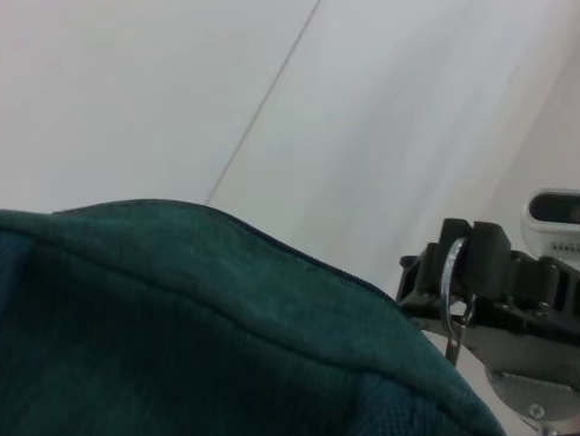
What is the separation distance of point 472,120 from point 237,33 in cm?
75.1

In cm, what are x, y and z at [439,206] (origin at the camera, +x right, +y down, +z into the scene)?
(27.7, -2.0, 135.2)

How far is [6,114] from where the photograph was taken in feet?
1.540

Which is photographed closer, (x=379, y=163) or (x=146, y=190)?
(x=146, y=190)

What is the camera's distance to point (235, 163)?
0.715 m

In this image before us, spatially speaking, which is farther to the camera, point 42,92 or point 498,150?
point 498,150

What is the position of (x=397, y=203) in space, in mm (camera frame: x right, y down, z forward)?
(170, -23, 1150)

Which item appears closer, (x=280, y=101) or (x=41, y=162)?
(x=41, y=162)

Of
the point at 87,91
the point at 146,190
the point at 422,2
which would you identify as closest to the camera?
the point at 87,91

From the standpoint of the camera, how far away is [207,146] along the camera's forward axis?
66.4cm

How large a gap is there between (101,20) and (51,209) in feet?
0.474

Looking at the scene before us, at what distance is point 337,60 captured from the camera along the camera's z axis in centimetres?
79.1

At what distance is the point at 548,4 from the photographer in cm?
136.1

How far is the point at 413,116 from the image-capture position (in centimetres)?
105.0

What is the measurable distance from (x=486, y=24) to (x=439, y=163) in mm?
236

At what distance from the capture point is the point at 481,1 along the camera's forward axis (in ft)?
3.548

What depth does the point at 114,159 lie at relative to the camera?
571 mm

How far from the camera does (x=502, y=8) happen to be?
1172 mm

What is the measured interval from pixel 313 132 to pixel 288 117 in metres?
0.065

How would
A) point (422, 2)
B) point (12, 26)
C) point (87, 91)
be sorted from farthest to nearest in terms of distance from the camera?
point (422, 2) > point (87, 91) > point (12, 26)

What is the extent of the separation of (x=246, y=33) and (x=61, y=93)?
20.0 centimetres

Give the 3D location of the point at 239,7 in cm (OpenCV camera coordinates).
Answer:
(-4.3, -17.9, 61.7)

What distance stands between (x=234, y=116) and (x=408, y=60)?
35.8 cm
